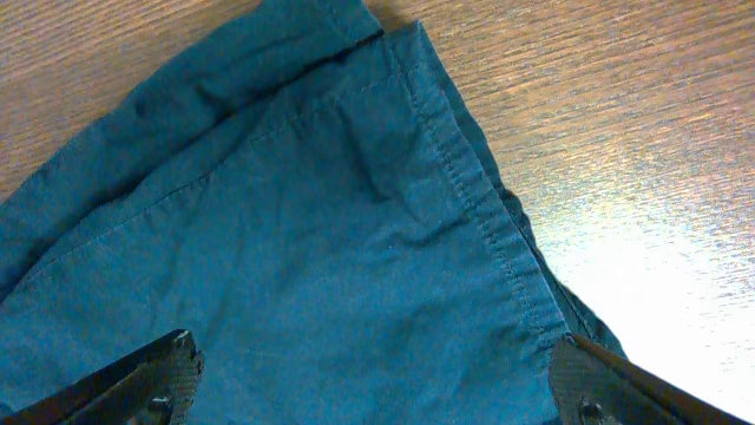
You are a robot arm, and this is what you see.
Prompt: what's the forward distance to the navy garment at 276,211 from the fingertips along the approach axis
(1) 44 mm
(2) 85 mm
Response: (2)

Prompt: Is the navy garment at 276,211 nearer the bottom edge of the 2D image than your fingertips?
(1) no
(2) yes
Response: (1)

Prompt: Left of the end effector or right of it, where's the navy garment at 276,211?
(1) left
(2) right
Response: (1)

